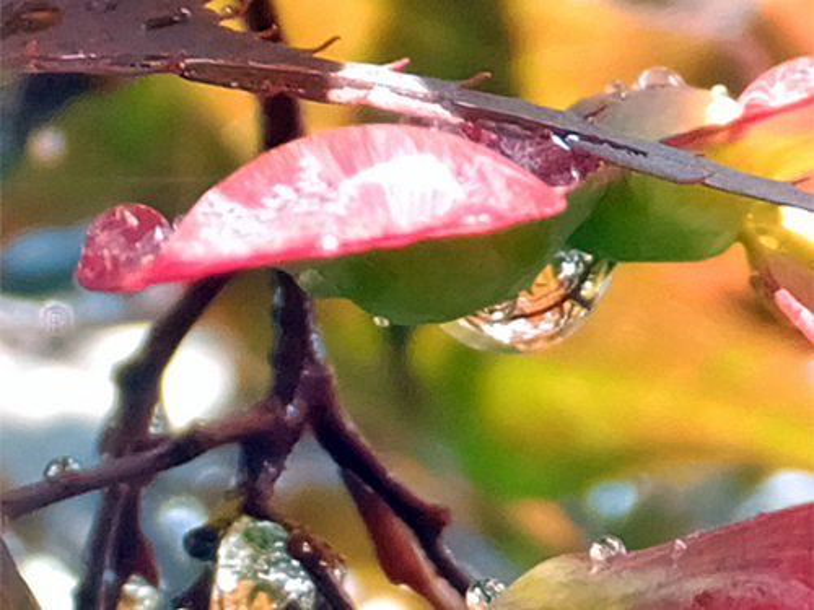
Q1. Along the viewing direction, how far away is the transparent water bead at column 539, row 308?
A1. Roughly 1.5 inches from the viewpoint.

